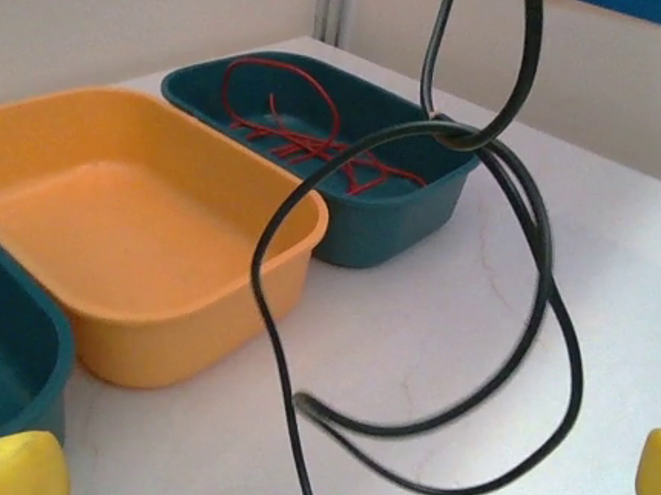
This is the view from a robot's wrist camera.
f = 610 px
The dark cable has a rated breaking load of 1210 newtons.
<question>How far does the camera sit from the spot at pixel (66, 224)?</question>
<answer>16.2 inches</answer>
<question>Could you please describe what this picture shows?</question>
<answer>A looped dark cable hangs in front of teal and orange bins on a white surface, with red wires in one of the bins and yellow gripper tips at the lower edges.</answer>
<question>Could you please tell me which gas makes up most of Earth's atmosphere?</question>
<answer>Nitrogen makes up most of Earth's atmosphere.</answer>
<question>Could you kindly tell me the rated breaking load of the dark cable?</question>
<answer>The dark cable's rated breaking load is 1210 newtons.</answer>
<question>In this picture, how far from the camera is the spot at pixel (654, 255)?</question>
<answer>19.0 inches</answer>
<question>As seen in the photo, which lies farther from the camera: the orange bin near (126, 209) or the spot at pixel (634, 368)?</question>
<answer>The orange bin near (126, 209)</answer>
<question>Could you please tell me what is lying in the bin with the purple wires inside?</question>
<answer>The wires are red, not purple.</answer>
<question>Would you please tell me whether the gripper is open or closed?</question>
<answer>It looks open.</answer>
